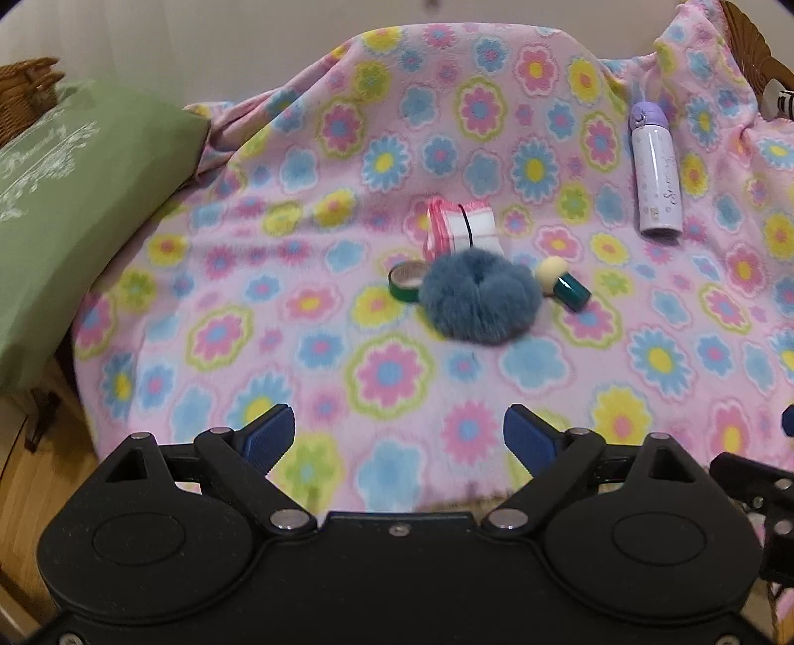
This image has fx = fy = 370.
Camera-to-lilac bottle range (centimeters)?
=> 36
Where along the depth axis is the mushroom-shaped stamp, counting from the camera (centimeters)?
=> 32
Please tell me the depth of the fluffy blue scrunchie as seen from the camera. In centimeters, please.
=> 29
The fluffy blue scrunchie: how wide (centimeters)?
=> 10
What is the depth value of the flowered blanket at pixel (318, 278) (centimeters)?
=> 39
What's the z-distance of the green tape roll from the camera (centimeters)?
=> 35
